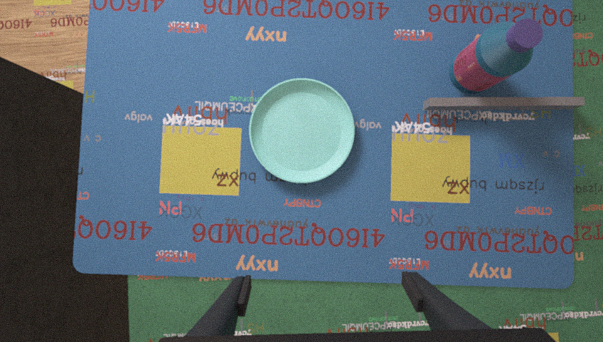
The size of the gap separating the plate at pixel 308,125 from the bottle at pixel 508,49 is 14.3cm.
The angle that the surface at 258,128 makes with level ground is 27 degrees.
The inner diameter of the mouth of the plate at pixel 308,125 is 13.1cm.
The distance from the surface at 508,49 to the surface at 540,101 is 12.5cm.
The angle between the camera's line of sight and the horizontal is 87 degrees.
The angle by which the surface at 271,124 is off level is 0 degrees.
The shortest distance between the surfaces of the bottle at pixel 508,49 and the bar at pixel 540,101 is 1.0cm.
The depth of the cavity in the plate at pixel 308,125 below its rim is 1.1cm.
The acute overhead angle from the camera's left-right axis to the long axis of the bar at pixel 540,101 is 0 degrees.
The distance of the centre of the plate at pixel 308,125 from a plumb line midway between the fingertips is 11.4cm.
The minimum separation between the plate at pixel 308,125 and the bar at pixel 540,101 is 9.6cm.
